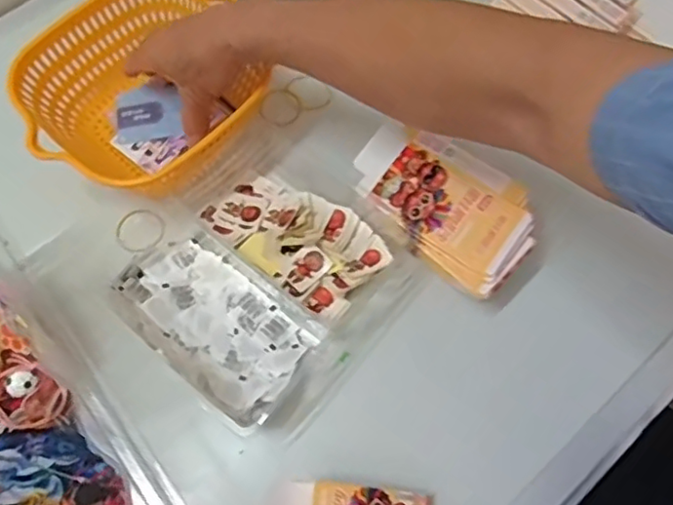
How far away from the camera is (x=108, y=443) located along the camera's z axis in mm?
356

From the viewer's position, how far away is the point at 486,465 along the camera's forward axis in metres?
0.558

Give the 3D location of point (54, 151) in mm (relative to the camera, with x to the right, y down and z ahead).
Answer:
(-233, -83, 494)

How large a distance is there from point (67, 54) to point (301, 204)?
289 millimetres

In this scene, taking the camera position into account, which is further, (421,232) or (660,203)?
(421,232)

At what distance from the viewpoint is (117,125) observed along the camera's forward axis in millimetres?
598

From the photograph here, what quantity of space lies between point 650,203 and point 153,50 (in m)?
0.407

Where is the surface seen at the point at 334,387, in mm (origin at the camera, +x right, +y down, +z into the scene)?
(-2, 111, 491)

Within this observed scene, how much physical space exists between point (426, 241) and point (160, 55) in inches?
10.60

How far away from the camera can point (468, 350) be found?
0.568 meters

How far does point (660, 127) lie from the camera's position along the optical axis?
26.7cm

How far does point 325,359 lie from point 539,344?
20.1 centimetres

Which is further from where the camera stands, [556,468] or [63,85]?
[63,85]

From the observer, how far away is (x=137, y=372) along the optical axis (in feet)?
1.614

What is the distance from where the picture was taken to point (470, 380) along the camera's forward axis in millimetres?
567

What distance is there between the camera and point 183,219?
21.77 inches

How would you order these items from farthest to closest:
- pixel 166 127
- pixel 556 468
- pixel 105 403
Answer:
1. pixel 166 127
2. pixel 556 468
3. pixel 105 403

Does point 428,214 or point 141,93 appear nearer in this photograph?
point 428,214

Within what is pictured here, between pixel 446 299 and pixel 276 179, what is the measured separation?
197mm

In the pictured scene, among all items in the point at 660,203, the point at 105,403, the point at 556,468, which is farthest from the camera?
the point at 556,468

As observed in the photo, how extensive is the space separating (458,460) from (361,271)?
8.18 inches

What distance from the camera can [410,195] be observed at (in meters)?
0.491

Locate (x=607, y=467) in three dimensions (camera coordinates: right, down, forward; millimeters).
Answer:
(233, 185, 516)
